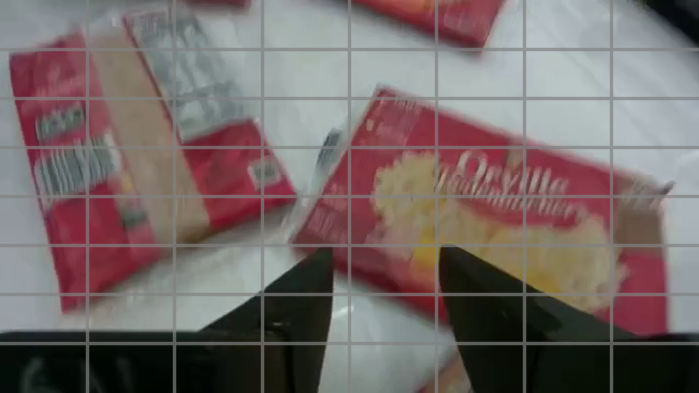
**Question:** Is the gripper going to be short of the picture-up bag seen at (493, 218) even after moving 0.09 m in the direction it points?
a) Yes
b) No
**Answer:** b)

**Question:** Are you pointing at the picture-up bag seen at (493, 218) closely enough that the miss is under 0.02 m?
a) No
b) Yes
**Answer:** a)

